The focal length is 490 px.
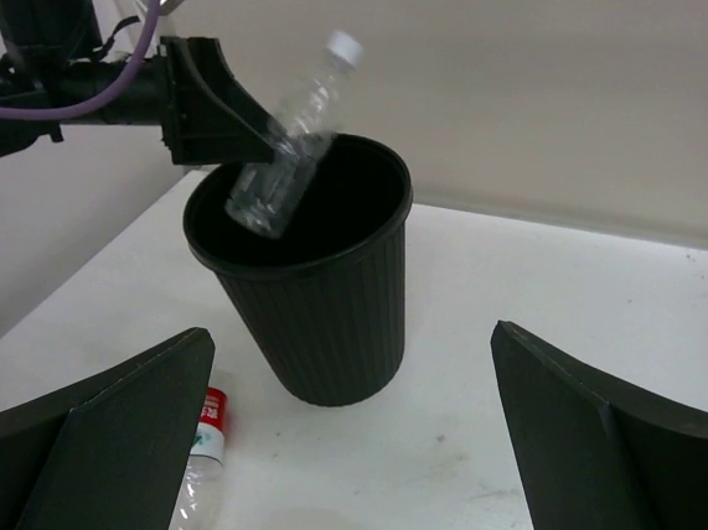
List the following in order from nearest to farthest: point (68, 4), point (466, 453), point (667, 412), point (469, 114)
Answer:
point (667, 412) → point (68, 4) → point (466, 453) → point (469, 114)

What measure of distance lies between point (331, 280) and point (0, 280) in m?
0.72

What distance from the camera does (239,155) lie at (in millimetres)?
426

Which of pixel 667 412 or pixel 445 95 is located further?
pixel 445 95

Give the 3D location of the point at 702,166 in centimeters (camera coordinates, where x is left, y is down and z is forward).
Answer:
(-49.3, -14.0, 67.4)

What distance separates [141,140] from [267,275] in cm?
80.3

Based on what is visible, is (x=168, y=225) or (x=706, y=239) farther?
(x=168, y=225)

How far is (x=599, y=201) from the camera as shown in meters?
0.78

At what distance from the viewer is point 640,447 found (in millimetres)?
67

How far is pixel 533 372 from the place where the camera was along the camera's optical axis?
110mm

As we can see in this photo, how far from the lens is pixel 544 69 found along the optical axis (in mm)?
684

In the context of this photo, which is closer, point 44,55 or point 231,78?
point 44,55

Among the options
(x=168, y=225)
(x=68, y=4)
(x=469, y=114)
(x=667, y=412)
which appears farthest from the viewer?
(x=168, y=225)

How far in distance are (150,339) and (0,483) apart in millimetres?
742

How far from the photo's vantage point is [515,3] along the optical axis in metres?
0.65

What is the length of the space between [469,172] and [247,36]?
45.8cm

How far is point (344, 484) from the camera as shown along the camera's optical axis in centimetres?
54.7

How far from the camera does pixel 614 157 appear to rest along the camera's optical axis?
28.40 inches

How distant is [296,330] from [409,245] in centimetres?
38.1

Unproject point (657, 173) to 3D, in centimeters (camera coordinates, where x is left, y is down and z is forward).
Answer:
(-45.1, -13.5, 71.0)

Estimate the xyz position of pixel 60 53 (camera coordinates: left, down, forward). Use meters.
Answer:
(0.230, -0.166, 0.389)

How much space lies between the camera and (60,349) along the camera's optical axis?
767 millimetres
